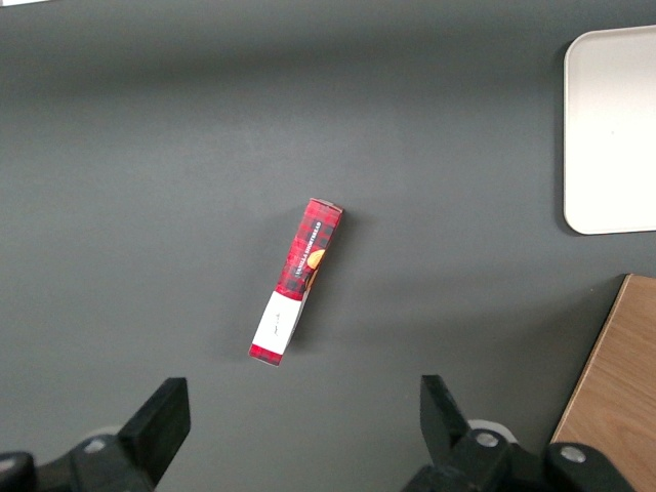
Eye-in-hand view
(1) I'd like to know the distance between the spot at pixel <524, 369> and the spot at pixel <343, 369>. Answer in inches.
Solution: They're about 10.3 inches apart.
(2) How far back from the lens is the spot at pixel <453, 32>? Answer in inches.
Solution: Its depth is about 20.2 inches.
(3) What's the camera's distance to the spot at pixel <155, 276>? Answer in inches.
Solution: The depth is 22.3 inches.
